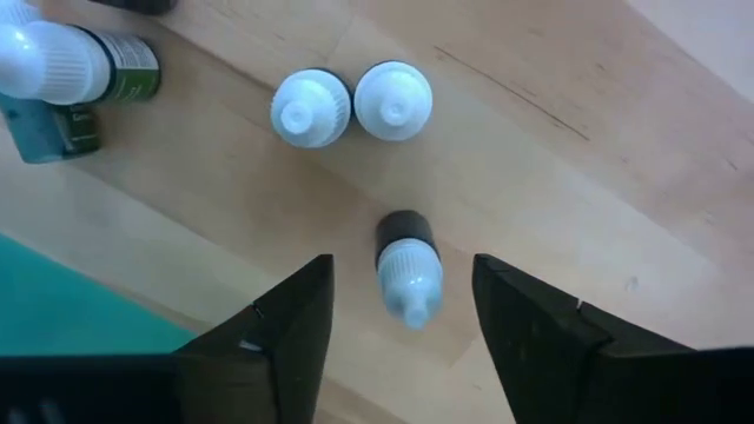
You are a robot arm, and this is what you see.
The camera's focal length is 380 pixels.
<question>How should the TCP move vertically in its camera image, up or down, to point straight at the small white-capped bottle located at (310,111)?</question>
<answer>Up.</answer>
<question>Is the small white-capped bottle located at (310,111) to the gripper's left or to its right?</question>
<answer>Left.</answer>
